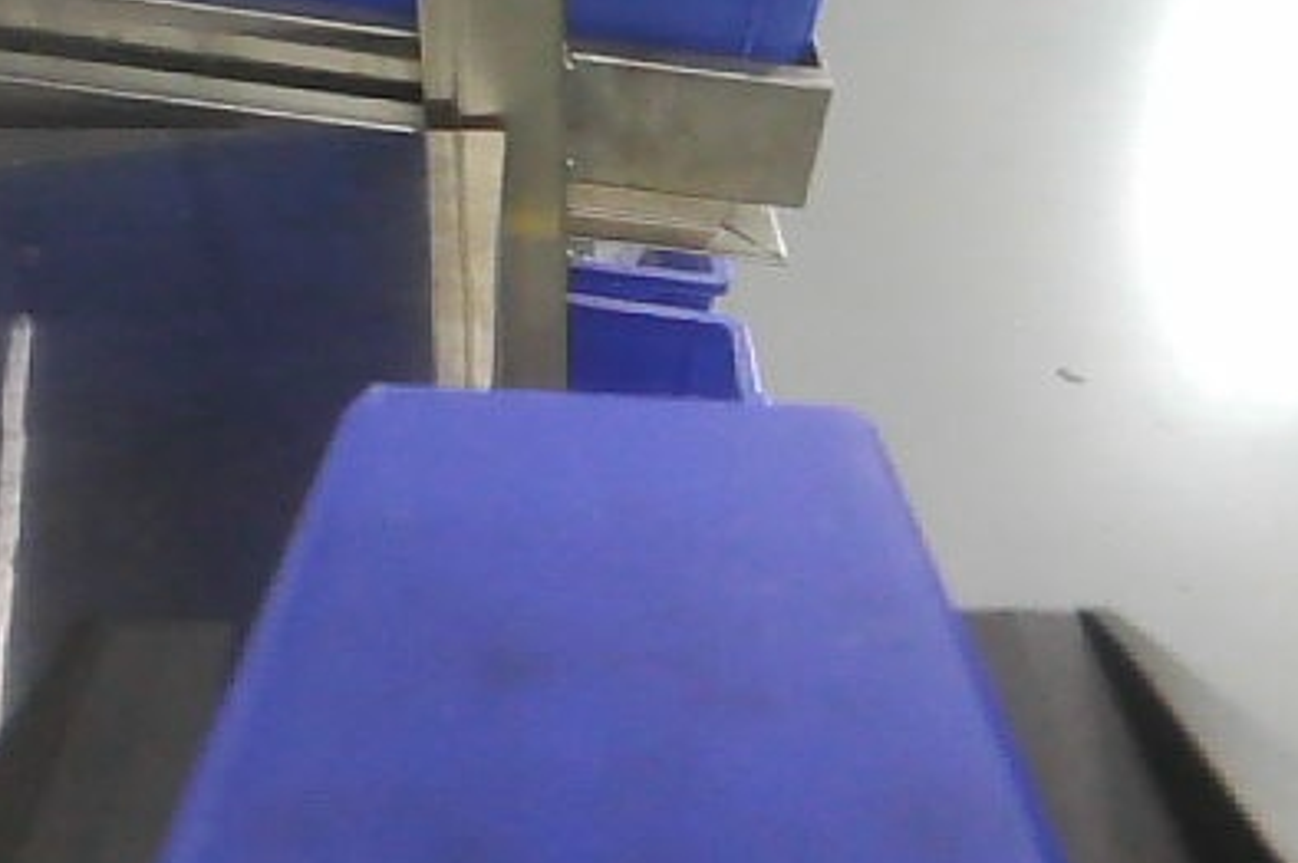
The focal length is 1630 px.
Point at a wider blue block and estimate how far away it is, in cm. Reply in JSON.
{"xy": [611, 805], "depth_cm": 7.7}
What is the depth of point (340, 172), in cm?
68.0
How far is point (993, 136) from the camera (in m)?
2.394
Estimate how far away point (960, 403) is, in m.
1.811
